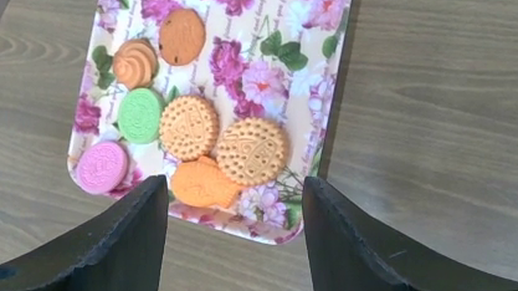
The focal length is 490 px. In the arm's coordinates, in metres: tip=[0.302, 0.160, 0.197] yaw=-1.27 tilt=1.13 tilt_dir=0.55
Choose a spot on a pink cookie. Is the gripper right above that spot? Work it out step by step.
Pink cookie: pixel (102, 164)
Where the gripper would land: (365, 206)
Gap right in the image ≈ -0.200 m
Gap up in the image ≈ 0.037 m
Image right, in the arm's axes = (cos(yaw), sin(yaw)) = (cos(-1.27), sin(-1.27)) = (0.296, -0.955)
Image up, in the arm's axes = (-sin(yaw), cos(yaw)) = (0.955, 0.296)
Move = gap right · image right + gap up · image up = -0.200 · (0.296, -0.955) + 0.037 · (0.955, 0.296) = (-0.024, 0.202) m
Target = tip + move = (0.302, 0.160) + (-0.024, 0.202) = (0.278, 0.362) m
Distance to move = √((-0.024)² + 0.202²) = 0.203 m
Lined up (within 0.02 m)? 0.203 ≥ 0.02, so no
